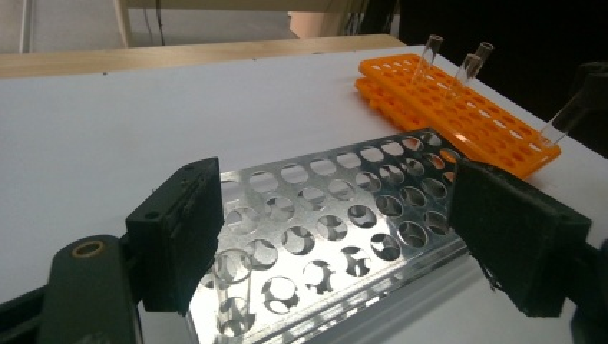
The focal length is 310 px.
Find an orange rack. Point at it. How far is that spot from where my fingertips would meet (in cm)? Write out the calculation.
Where the fingertips would meet: pixel (331, 177), depth: about 11.2 cm
Orange rack: pixel (495, 139), depth: about 34.9 cm
Ahead = object depth - fingertip depth = 34.9 - 11.2 = 23.7 cm
Right of the fingertips: about 20.6 cm
Down from the fingertips: about -3.8 cm
Total distance = sqrt(ahead^2 + right^2 + down^2) = sqrt(23.7^2 + 20.6^2 + (-3.8)^2) = 31.6 cm
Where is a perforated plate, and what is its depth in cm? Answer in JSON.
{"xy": [334, 211], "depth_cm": 19.4}
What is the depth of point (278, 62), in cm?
48.2
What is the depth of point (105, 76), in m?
0.372
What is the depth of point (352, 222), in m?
0.191
